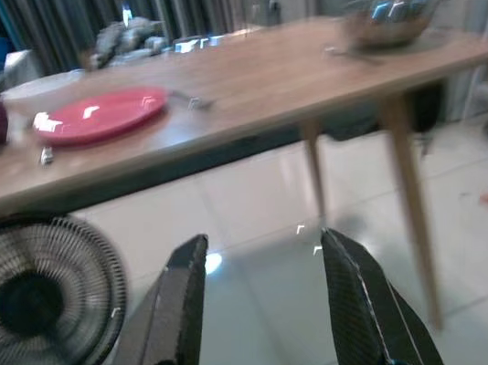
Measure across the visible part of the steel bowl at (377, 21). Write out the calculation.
Actual size ≈ 16.1 cm
Edges: (344, 28), (434, 12)
Size in pixels = sqrt((434 - 344)^2 + (28 - 12)^2) = 91 px
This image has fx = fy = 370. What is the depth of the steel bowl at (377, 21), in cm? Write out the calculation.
Distance from the camera = focal length * actual size / size in pixels = 370 * 16.1 / 91 = 65.5 cm
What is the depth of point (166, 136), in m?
0.515
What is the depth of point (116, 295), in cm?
66.5
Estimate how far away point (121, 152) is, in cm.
49.8
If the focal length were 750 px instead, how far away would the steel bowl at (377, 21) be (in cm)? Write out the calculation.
Distance from the camera = focal length * actual size / size in pixels = 750 * 16.1 / 91 = 132.7 cm
